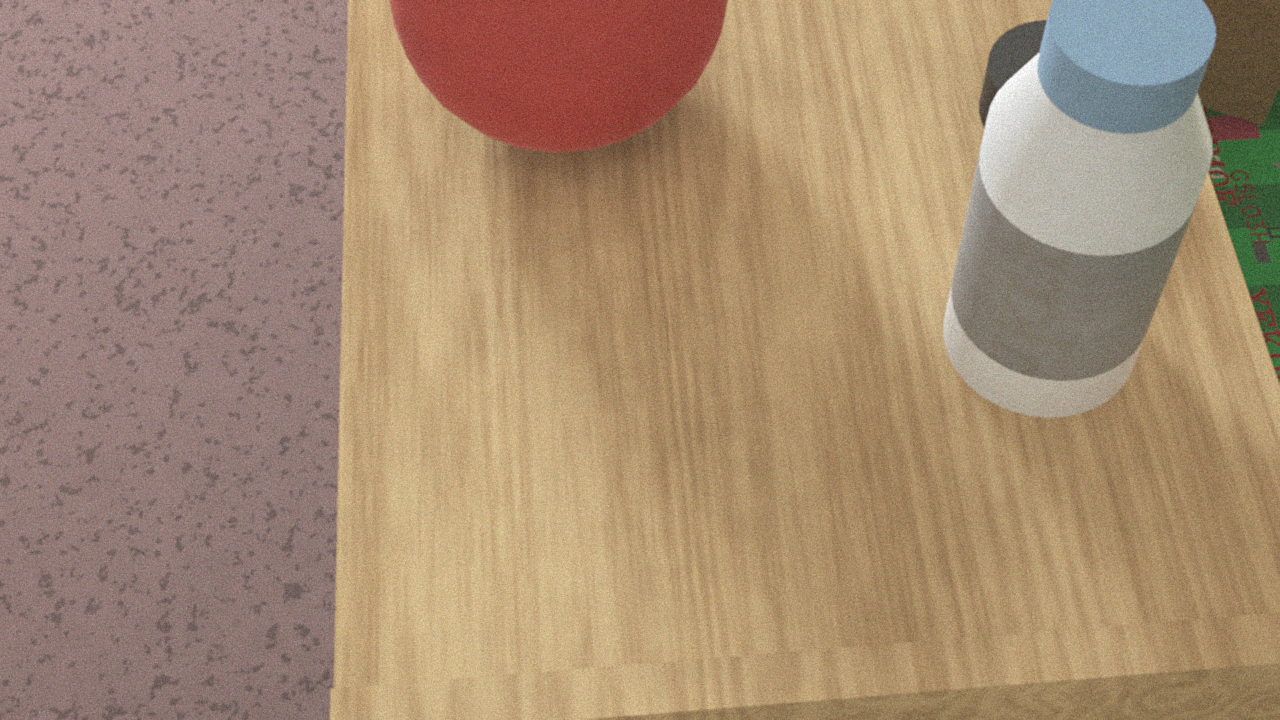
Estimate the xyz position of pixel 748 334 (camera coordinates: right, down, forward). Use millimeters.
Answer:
(25, -6, 406)

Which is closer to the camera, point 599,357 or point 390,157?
point 599,357

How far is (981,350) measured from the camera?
0.384 meters

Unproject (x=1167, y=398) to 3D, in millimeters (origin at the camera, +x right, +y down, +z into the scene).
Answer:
(118, 9, 394)

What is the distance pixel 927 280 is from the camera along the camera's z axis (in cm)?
41.3

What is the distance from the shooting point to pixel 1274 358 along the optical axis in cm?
72.4

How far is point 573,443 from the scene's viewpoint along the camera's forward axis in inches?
15.37

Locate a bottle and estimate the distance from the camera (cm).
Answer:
(1081, 204), 33.3 cm

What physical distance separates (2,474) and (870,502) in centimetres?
127.0

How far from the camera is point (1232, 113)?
79.4 cm

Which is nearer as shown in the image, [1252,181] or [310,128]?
[1252,181]

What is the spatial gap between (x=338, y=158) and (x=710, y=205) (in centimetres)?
130.9

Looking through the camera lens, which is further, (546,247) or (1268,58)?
(1268,58)

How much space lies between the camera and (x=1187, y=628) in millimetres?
362

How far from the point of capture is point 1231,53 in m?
0.767

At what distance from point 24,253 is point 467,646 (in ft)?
4.552

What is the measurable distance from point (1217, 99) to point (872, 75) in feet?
1.307

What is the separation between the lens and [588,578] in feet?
1.220
